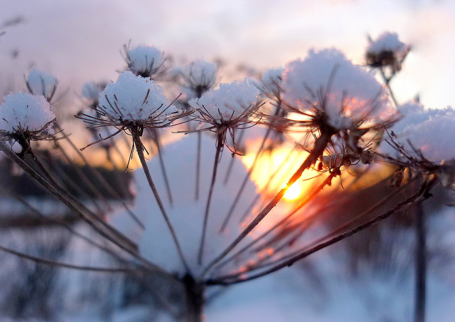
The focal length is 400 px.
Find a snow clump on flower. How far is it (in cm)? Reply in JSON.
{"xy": [334, 90], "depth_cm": 8.0}
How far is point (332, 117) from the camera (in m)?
0.083
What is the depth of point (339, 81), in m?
0.079
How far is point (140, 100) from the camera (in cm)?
8.6
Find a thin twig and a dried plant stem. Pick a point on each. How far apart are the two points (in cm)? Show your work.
Thin twig: pixel (279, 196), depth ≈ 8.7 cm
Dried plant stem: pixel (324, 243), depth ≈ 9.3 cm
Difference in the image plane ≈ 1.6 cm
Depth difference = 9.3 − 8.7 = 0.6 cm
Distance = √(difference in the image plane² + depth difference²) = √(1.6² + 0.6²) = 1.7 cm
